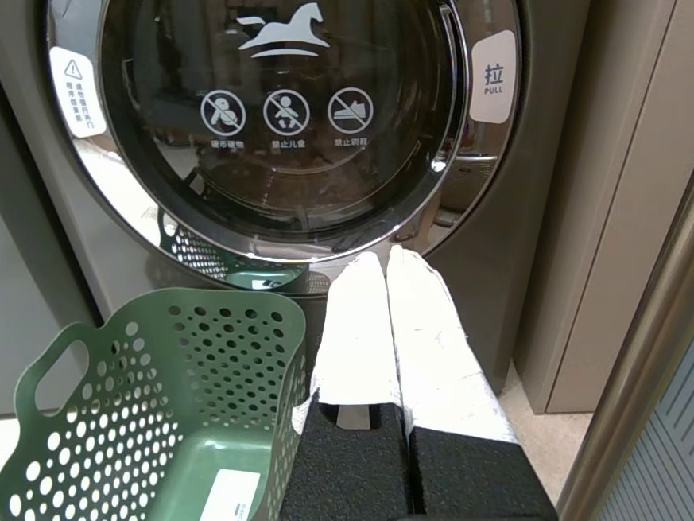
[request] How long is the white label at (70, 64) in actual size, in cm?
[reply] 9.4
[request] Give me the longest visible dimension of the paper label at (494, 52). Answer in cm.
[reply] 9.2
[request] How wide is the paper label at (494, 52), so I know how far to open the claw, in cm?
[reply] 4.9
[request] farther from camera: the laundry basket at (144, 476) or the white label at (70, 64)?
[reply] laundry basket
